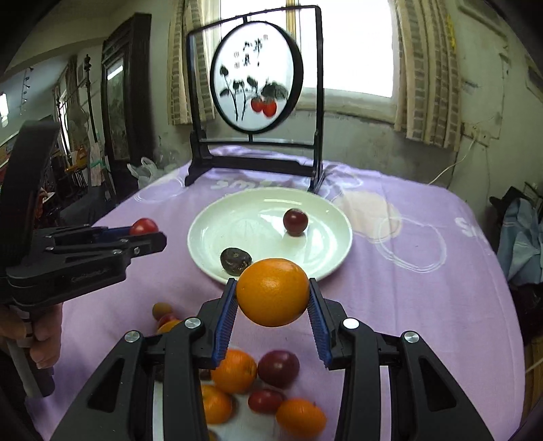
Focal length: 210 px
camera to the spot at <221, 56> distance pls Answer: About 39.3cm.
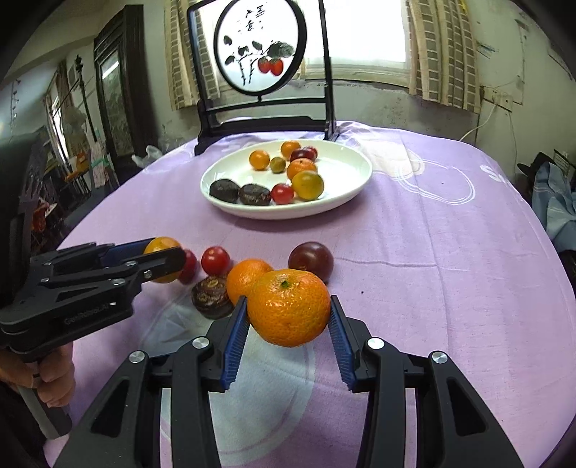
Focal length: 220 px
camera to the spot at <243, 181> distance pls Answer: About 34.7cm.
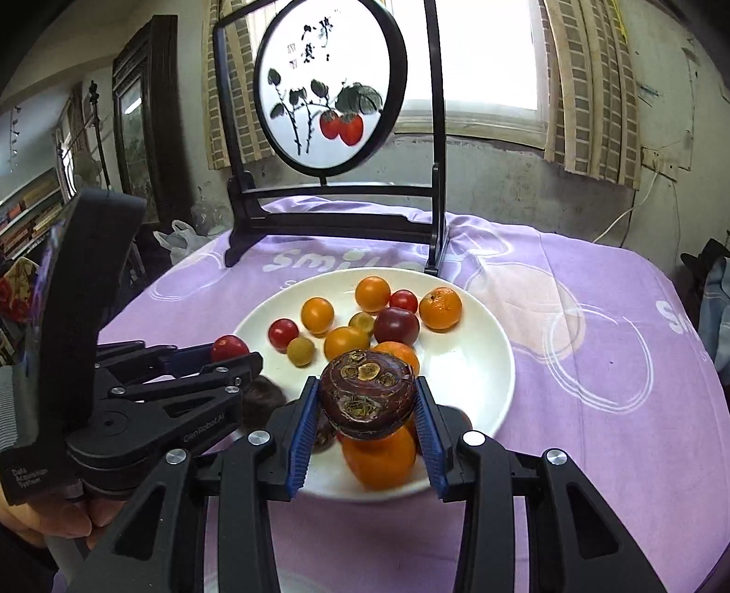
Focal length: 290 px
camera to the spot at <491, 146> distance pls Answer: About 78.4cm.
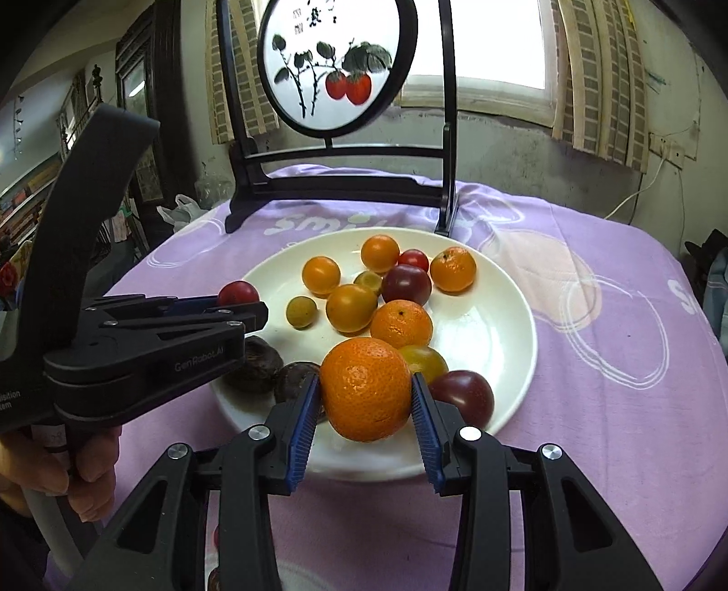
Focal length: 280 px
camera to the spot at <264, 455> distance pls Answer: About 6.8cm.
